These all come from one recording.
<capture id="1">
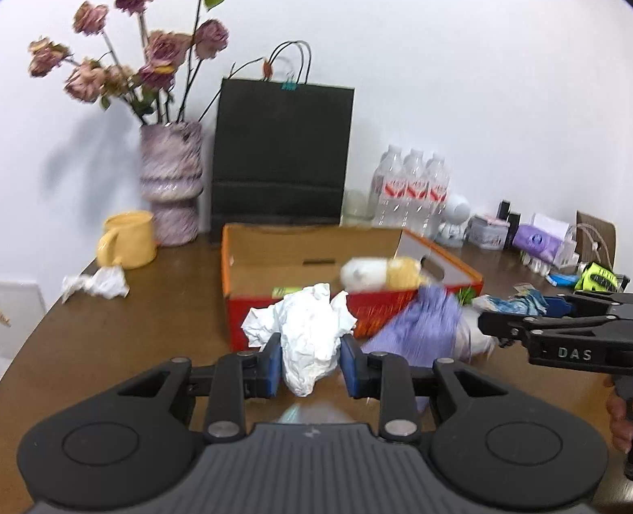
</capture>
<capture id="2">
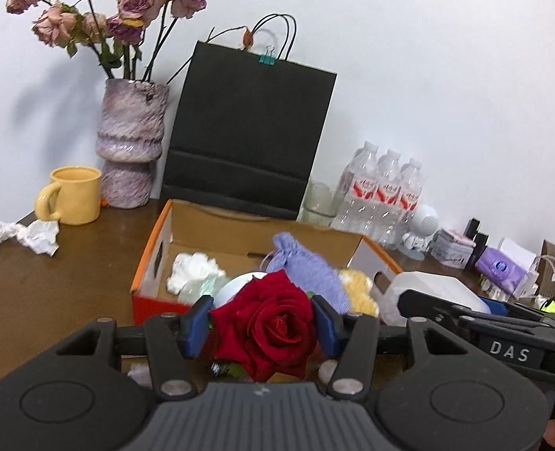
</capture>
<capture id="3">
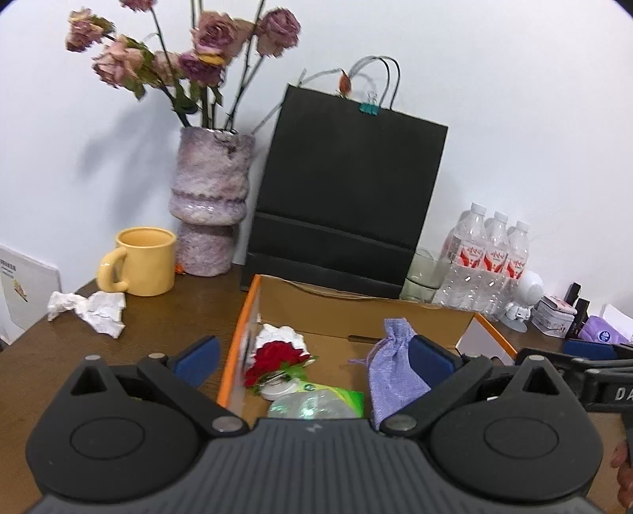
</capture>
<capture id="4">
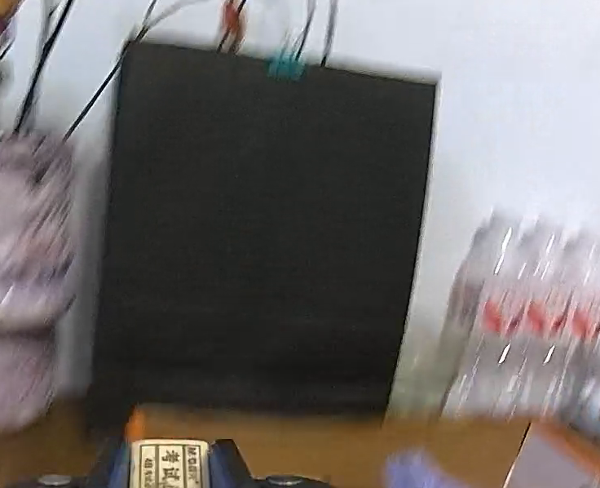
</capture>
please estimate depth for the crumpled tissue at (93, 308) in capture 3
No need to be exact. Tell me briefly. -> Its depth is about 287 mm.
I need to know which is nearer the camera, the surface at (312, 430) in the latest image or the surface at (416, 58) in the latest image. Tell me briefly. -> The surface at (312, 430) in the latest image.
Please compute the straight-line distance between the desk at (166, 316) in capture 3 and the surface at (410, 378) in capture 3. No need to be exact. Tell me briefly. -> Just about 304 mm.
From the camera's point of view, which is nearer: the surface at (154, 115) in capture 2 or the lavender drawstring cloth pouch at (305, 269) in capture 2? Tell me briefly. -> The lavender drawstring cloth pouch at (305, 269) in capture 2 is the nearer one.
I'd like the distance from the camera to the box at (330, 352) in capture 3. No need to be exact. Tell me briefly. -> Looks like 365 mm.
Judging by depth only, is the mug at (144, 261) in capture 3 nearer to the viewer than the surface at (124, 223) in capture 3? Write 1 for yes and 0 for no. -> 1
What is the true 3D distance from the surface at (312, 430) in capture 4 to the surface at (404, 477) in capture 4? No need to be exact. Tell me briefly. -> Somewhere around 86 mm.
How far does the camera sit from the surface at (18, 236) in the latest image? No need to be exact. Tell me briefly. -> The depth is 420 mm.
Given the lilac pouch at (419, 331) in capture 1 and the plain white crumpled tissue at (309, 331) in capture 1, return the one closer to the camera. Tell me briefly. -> Closer: the plain white crumpled tissue
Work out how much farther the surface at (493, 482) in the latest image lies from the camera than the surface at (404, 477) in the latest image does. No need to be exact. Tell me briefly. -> My estimate is 131 mm.
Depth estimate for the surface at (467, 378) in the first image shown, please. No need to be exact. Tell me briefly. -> It's 81 mm away.
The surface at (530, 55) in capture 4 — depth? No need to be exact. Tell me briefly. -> The surface at (530, 55) in capture 4 sits about 630 mm away.
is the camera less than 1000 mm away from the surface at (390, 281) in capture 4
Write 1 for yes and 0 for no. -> 1
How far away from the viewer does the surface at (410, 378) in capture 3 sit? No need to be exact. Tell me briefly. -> Looks like 272 mm.
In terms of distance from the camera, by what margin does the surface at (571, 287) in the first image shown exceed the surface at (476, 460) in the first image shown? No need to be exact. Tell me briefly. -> The surface at (571, 287) in the first image shown sits 519 mm further back.
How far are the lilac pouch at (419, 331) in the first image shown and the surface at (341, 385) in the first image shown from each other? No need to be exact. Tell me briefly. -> roughly 98 mm
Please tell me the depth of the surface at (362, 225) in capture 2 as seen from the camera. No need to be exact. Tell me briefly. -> 663 mm.
